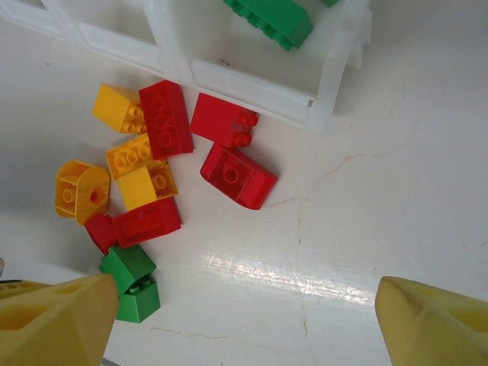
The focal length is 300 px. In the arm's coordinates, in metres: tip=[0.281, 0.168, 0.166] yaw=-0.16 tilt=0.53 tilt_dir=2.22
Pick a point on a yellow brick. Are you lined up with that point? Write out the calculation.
Yellow brick: pixel (117, 104)
Spot straight below the gripper: (322, 206)
Gap right in the image ≈ -0.174 m
Gap up in the image ≈ 0.083 m
Image right, in the arm's axes = (cos(yaw), sin(yaw)) = (cos(-0.16), sin(-0.16)) = (0.987, -0.159)
Image up, in the arm's axes = (-sin(yaw), cos(yaw)) = (0.159, 0.987)
Move = gap right * image right + gap up * image up = -0.174 * (0.987, -0.159) + 0.083 * (0.159, 0.987) = (-0.159, 0.110) m
New position = tip + move = (0.281, 0.168) + (-0.159, 0.110) = (0.122, 0.278) m
Length of the move = sqrt((-0.159)^2 + 0.110^2) = 0.193 m
Lined up (within 0.02 m)? 0.193 >= 0.02, so no
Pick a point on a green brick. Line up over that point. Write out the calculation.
Green brick: pixel (130, 263)
Spot straight below the gripper: (322, 206)
Gap right in the image ≈ -0.177 m
Gap up in the image ≈ -0.066 m
Image right, in the arm's axes = (cos(yaw), sin(yaw)) = (cos(-0.16), sin(-0.16)) = (0.987, -0.159)
Image up, in the arm's axes = (-sin(yaw), cos(yaw)) = (0.159, 0.987)
Move = gap right * image right + gap up * image up = -0.177 * (0.987, -0.159) + (-0.066) * (0.159, 0.987) = (-0.185, -0.037) m
New position = tip + move = (0.281, 0.168) + (-0.185, -0.037) = (0.096, 0.131) m
Length of the move = sqrt((-0.185)^2 + (-0.037)^2) = 0.189 m
Lined up already (within 0.02 m)? 0.189 >= 0.02, so no
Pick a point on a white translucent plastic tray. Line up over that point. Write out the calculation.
White translucent plastic tray: pixel (192, 42)
Spot straight below the gripper: (322, 206)
Gap right in the image ≈ -0.087 m
Gap up in the image ≈ 0.121 m
Image right, in the arm's axes = (cos(yaw), sin(yaw)) = (cos(-0.16), sin(-0.16)) = (0.987, -0.159)
Image up, in the arm's axes = (-sin(yaw), cos(yaw)) = (0.159, 0.987)
Move = gap right * image right + gap up * image up = -0.087 * (0.987, -0.159) + 0.121 * (0.159, 0.987) = (-0.067, 0.133) m
New position = tip + move = (0.281, 0.168) + (-0.067, 0.133) = (0.214, 0.301) m
Length of the move = sqrt((-0.067)^2 + 0.133^2) = 0.149 m
Lined up already (within 0.02 m)? 0.149 >= 0.02, so no
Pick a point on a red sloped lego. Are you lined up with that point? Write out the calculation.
Red sloped lego: pixel (227, 169)
Spot straight below the gripper: (322, 206)
Gap right in the image ≈ -0.072 m
Gap up in the image ≈ 0.029 m
Image right, in the arm's axes = (cos(yaw), sin(yaw)) = (cos(-0.16), sin(-0.16)) = (0.987, -0.159)
Image up, in the arm's axes = (-sin(yaw), cos(yaw)) = (0.159, 0.987)
Move = gap right * image right + gap up * image up = -0.072 * (0.987, -0.159) + 0.029 * (0.159, 0.987) = (-0.066, 0.040) m
New position = tip + move = (0.281, 0.168) + (-0.066, 0.040) = (0.215, 0.208) m
Length of the move = sqrt((-0.066)^2 + 0.040^2) = 0.077 m
Lined up (within 0.02 m)? 0.077 >= 0.02, so no
